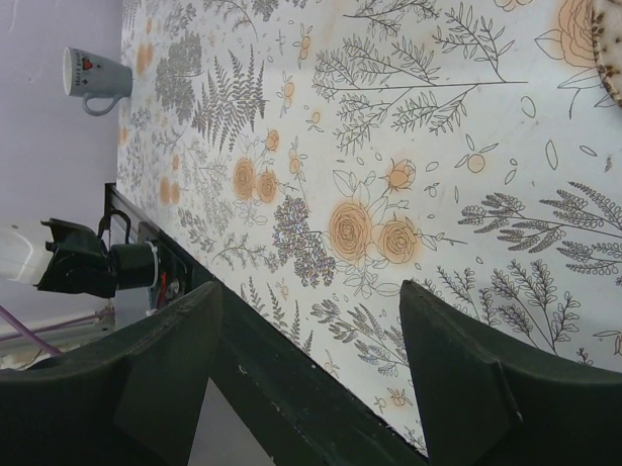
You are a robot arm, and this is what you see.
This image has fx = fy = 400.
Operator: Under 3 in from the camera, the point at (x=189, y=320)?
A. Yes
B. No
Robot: B.
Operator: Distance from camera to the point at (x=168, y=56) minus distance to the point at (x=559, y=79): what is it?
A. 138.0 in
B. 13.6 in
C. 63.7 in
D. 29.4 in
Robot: B.
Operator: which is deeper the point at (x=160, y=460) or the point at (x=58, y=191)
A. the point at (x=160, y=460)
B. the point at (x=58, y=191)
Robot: B.
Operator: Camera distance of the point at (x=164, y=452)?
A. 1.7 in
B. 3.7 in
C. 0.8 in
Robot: B.
